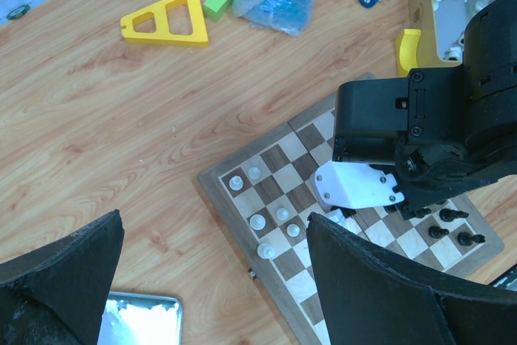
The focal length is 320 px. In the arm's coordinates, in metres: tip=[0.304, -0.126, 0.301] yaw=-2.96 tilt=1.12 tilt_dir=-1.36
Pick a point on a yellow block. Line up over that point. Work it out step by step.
Yellow block: at (139, 38)
Going straight down, the gripper lands at: (224, 242)
Error right in the image: about -0.130 m
Error up in the image: about 0.295 m
Image right, in the arm's axes = (cos(yaw), sin(yaw)) = (cos(-2.96), sin(-2.96)) = (-0.984, -0.181)
Image up, in the arm's axes = (-sin(yaw), cos(yaw)) = (0.181, -0.984)
Move = error right * image right + error up * image up = -0.130 * (-0.984, -0.181) + 0.295 * (0.181, -0.984) = (0.181, -0.267) m
New position = tip + move = (0.304, -0.126) + (0.181, -0.267) = (0.485, -0.393) m
Length of the move = sqrt(0.181^2 + (-0.267)^2) = 0.323 m
Lined up before moving (within 0.02 m)? 0.323 >= 0.02, so no
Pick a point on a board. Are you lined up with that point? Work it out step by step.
Board: at (291, 150)
Going straight down, the gripper lands at: (224, 242)
Error right in the image: about 0.089 m
Error up in the image: about 0.122 m
Image right, in the arm's axes = (cos(yaw), sin(yaw)) = (cos(-2.96), sin(-2.96)) = (-0.984, -0.181)
Image up, in the arm's axes = (-sin(yaw), cos(yaw)) = (0.181, -0.984)
Move = error right * image right + error up * image up = 0.089 * (-0.984, -0.181) + 0.122 * (0.181, -0.984) = (-0.065, -0.136) m
New position = tip + move = (0.304, -0.126) + (-0.065, -0.136) = (0.239, -0.262) m
Length of the move = sqrt((-0.065)^2 + (-0.136)^2) = 0.151 m
Lined up (within 0.02 m)? 0.151 >= 0.02, so no
